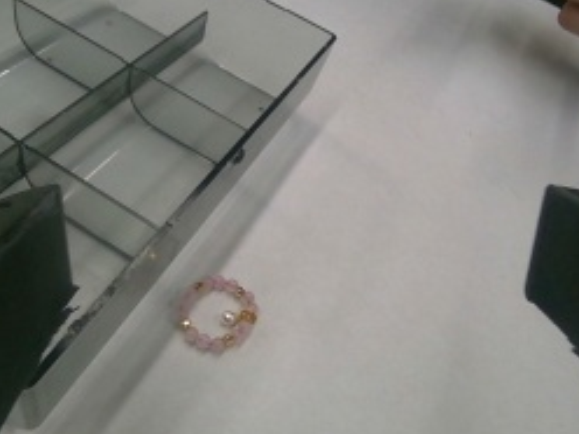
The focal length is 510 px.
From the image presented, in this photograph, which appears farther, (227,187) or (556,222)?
(227,187)

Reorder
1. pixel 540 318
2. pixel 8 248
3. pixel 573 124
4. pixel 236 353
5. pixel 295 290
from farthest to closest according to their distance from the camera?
1. pixel 573 124
2. pixel 540 318
3. pixel 295 290
4. pixel 236 353
5. pixel 8 248

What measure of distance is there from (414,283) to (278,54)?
118 millimetres

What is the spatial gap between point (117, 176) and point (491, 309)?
0.158 m

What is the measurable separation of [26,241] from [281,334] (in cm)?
11.5

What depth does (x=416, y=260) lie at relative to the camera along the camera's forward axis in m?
0.217

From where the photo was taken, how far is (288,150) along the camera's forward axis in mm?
233

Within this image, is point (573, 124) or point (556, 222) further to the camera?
point (573, 124)

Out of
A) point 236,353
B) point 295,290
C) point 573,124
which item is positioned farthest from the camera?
point 573,124

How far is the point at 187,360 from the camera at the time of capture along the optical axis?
6.23 inches

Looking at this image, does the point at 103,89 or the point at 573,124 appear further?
the point at 573,124

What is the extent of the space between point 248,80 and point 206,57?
0.025 metres

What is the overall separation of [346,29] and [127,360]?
24.8 cm

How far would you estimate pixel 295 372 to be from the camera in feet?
0.553

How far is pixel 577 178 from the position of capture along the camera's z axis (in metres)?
0.295

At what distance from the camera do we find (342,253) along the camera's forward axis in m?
0.206

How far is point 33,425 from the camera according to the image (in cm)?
12.2

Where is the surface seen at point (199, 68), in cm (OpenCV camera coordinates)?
(-4.5, -7.4, 24.8)

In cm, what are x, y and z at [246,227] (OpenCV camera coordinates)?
(-1.7, 0.4, 19.8)

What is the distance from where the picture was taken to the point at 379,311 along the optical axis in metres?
0.195

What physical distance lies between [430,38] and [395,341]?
235 millimetres

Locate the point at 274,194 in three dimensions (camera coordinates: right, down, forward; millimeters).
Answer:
(-7, -9, 214)

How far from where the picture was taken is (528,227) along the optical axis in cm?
25.4
